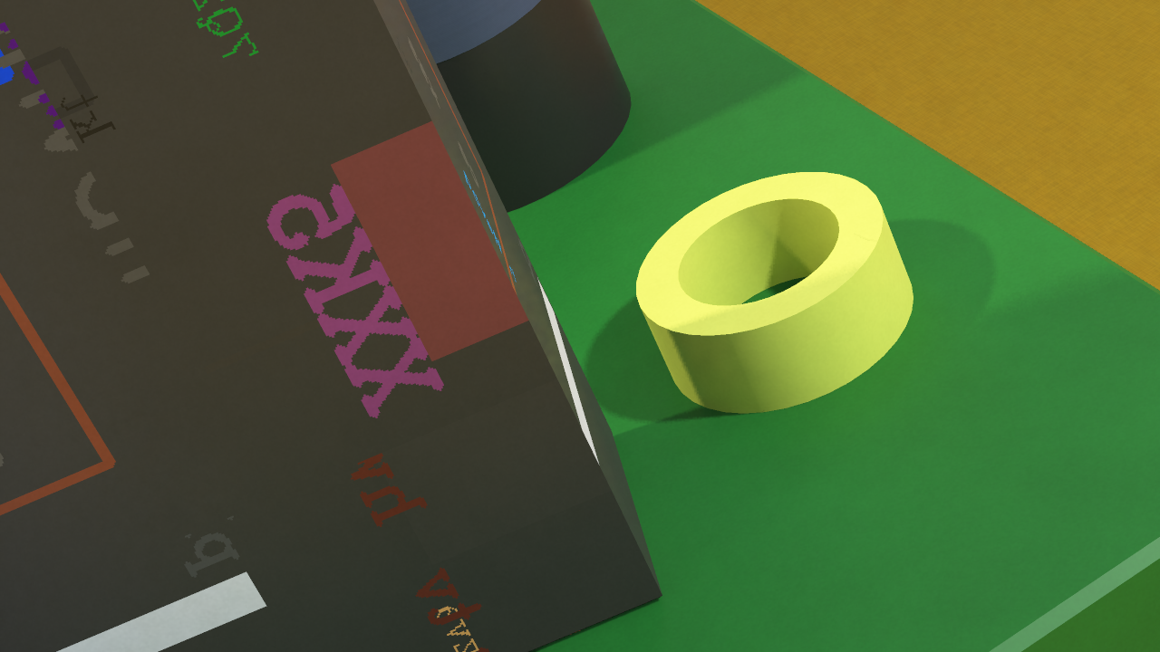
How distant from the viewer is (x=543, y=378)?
0.448m

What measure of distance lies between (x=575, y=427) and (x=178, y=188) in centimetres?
7.9

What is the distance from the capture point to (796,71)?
0.600 m

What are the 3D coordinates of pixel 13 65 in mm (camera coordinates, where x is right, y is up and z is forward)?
(-84, 38, 404)

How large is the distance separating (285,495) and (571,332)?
0.114 m

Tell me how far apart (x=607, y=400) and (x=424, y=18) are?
9.7 cm

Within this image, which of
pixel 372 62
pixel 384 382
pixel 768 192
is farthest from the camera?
pixel 768 192

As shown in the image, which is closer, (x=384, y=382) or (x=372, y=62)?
(x=372, y=62)

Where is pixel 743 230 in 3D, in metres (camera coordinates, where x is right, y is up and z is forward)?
(0.032, 0.019, 0.531)

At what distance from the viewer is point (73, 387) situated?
1.424 ft

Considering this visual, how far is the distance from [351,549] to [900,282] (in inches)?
4.72

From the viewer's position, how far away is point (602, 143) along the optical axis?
0.602 meters

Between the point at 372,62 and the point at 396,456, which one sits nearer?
the point at 372,62

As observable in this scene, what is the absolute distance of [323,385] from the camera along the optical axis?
0.441 meters

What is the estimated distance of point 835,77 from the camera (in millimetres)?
2056

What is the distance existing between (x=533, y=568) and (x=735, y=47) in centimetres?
18.9

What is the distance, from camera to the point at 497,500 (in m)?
0.459

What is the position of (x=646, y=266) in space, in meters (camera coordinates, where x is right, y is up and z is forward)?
(0.013, 0.011, 0.525)

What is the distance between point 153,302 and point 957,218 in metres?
0.176

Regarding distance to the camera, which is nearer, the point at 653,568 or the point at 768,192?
the point at 653,568

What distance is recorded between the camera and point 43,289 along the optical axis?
0.424m

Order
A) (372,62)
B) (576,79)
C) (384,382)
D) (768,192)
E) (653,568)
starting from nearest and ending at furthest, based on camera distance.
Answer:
(372,62) < (384,382) < (653,568) < (768,192) < (576,79)

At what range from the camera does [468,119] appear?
58.5cm
